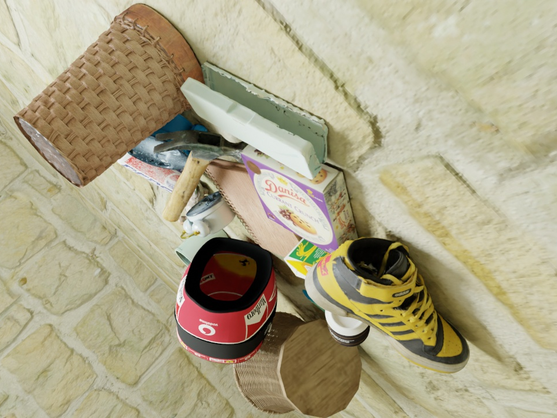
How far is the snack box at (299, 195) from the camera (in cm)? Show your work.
Edge pixels: (242, 161), (355, 225)
Actual size ~ 17.4 cm
Size in pixels = sqrt((355 - 242)**2 + (225 - 161)**2) = 130 px
Focal length ~ 530 px
Depth = focal length * actual size / size in pixels = 530 * 17.4 / 130 = 70.9 cm
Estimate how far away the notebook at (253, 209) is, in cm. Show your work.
Edge pixels: (212, 160), (287, 253)
Actual size ~ 20.2 cm
Size in pixels = sqrt((287 - 212)**2 + (253 - 160)**2) = 119 px
Depth = focal length * actual size / size in pixels = 530 * 20.2 / 119 = 90.0 cm
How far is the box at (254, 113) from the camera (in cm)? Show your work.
Edge pixels: (181, 85), (326, 157)
Actual size ~ 19.5 cm
Size in pixels = sqrt((326 - 181)**2 + (157 - 85)**2) = 162 px
Depth = focal length * actual size / size in pixels = 530 * 19.5 / 162 = 63.8 cm
